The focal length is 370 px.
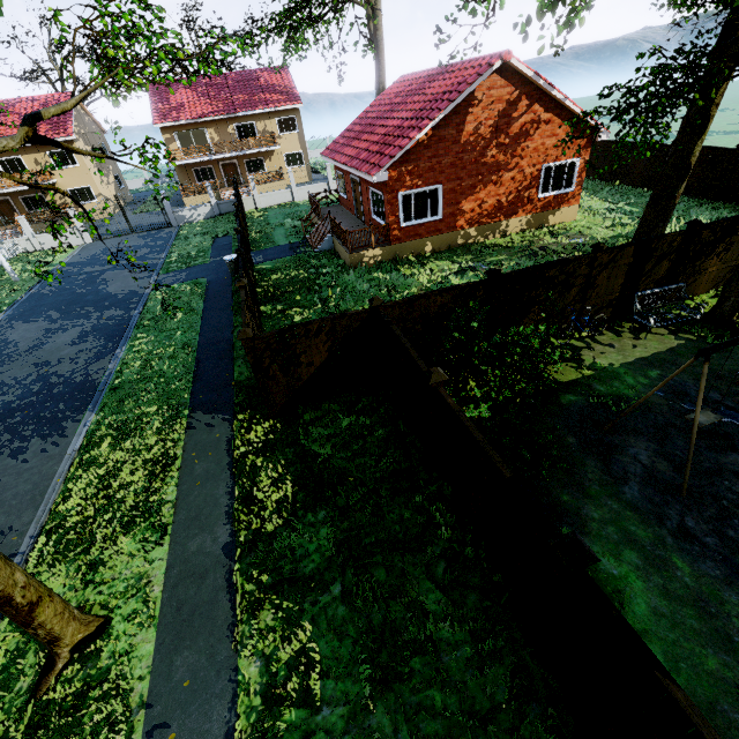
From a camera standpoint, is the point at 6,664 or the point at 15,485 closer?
the point at 6,664

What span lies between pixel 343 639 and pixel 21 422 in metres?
11.5

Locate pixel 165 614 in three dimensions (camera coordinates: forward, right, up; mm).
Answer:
(5992, -3305, -3979)

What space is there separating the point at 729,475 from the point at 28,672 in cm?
1201

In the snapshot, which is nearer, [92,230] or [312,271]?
[92,230]

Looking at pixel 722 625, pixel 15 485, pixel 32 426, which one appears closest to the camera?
pixel 722 625

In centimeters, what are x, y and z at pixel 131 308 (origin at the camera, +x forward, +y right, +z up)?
(1681, -1085, 276)

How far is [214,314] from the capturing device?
15.0 meters

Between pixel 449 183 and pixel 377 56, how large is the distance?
79.6 feet

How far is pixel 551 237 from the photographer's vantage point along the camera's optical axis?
1731 centimetres

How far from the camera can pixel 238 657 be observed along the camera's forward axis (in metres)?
5.41

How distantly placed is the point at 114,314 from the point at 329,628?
16610 millimetres

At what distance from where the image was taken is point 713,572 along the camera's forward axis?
17.8ft

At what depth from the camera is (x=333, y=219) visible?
59.4 ft

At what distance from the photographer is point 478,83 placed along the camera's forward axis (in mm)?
13969

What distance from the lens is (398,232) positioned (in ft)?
54.1

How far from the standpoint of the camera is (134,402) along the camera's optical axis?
429 inches

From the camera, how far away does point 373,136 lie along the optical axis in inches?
687

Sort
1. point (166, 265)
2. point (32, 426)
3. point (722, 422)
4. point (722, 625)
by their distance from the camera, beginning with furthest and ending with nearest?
1. point (166, 265)
2. point (32, 426)
3. point (722, 422)
4. point (722, 625)

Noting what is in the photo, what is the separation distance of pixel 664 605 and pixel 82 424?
1345cm

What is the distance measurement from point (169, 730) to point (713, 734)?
233 inches

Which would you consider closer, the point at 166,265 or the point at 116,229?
the point at 166,265

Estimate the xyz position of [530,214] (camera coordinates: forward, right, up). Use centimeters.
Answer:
(1795, 783, 755)
